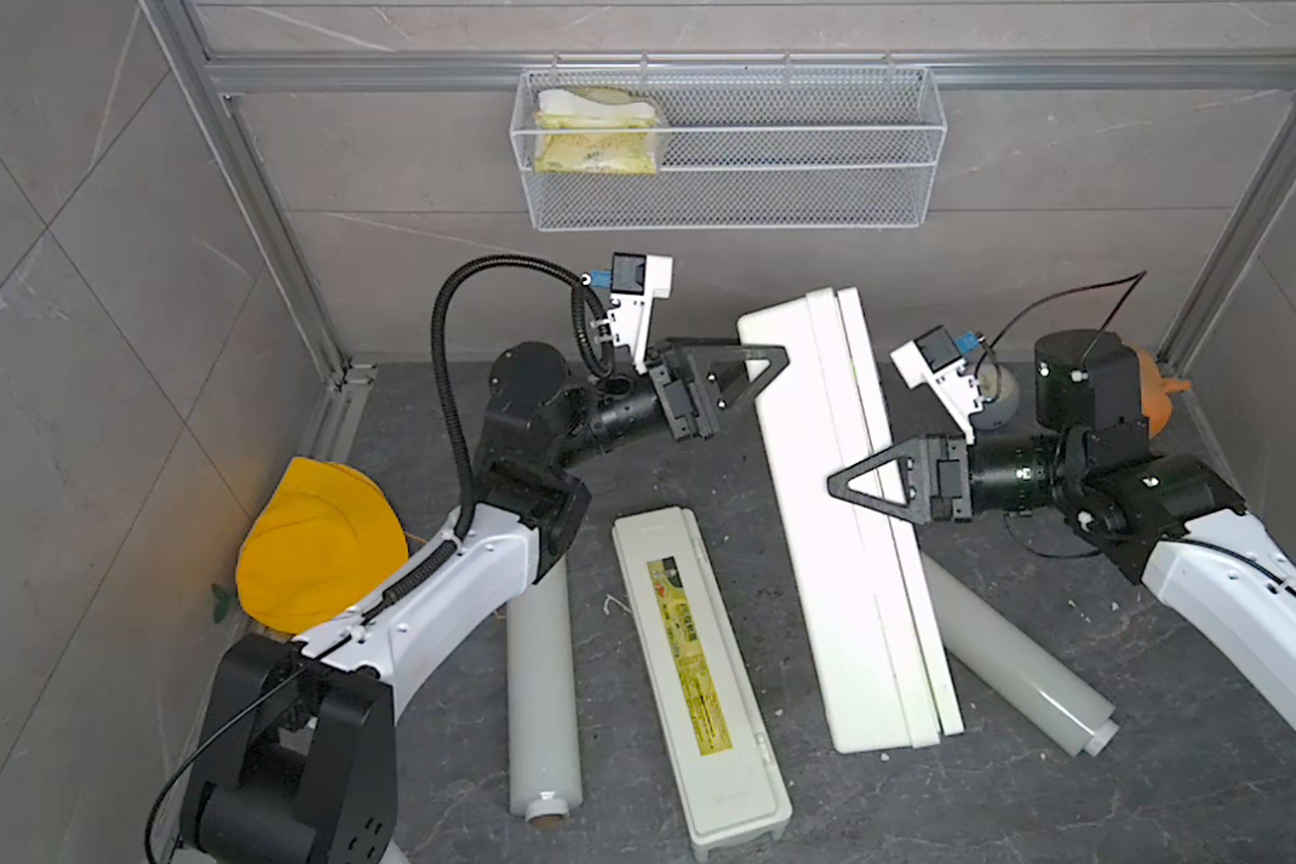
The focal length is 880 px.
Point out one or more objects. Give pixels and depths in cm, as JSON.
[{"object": "yellow wipes packet", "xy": [579, 132], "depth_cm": 88.6}, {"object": "closed white wrap dispenser", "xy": [728, 778], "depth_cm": 79.2}]
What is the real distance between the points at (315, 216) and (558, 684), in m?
0.653
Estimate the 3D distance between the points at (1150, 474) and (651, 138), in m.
0.570
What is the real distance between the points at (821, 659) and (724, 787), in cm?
20.9
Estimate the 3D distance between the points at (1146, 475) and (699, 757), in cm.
45.1
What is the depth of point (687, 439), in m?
0.659
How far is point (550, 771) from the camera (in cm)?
82.2
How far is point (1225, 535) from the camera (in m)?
0.534
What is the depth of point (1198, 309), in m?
1.173
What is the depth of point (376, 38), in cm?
91.6
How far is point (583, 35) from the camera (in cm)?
91.1
